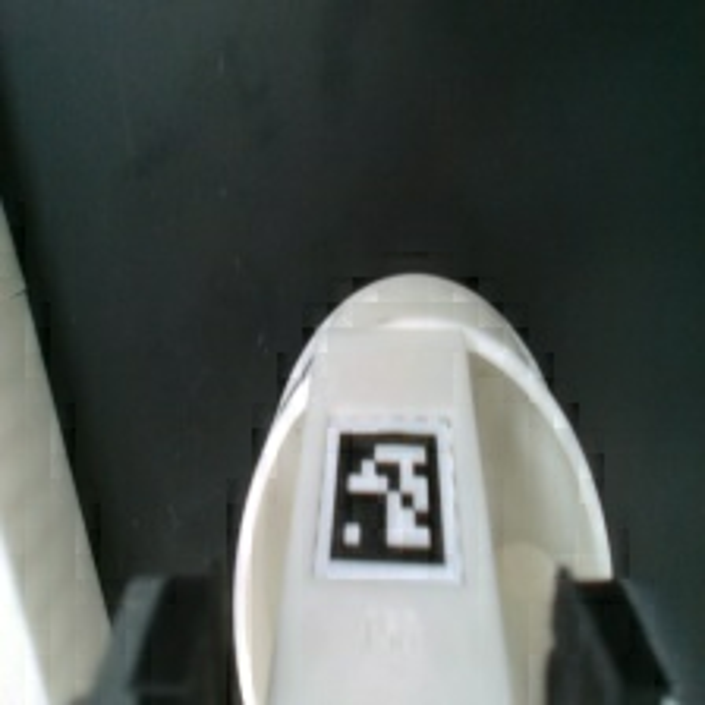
- Could you estimate how far the spot at pixel (662, 350) is from the camera?
A: 291mm B: 148mm C: 75mm
- B
- The spot at pixel (429, 58) or the spot at pixel (171, 489), which one's closer?
A: the spot at pixel (429, 58) B: the spot at pixel (171, 489)
- A
- Roughly how far is the spot at pixel (48, 162) from the spot at pixel (649, 574) in the actual scene?
A: 123mm B: 202mm
- B
- Can you tell how far the spot at pixel (649, 574) is from the camera?
A: 255mm B: 159mm
- B
- What distance separates the spot at pixel (67, 542) from the camera?
A: 82mm B: 162mm
- B
- What depth would a depth sensor at the camera report for the spot at pixel (42, 36)?
A: 433mm B: 148mm C: 254mm
- B
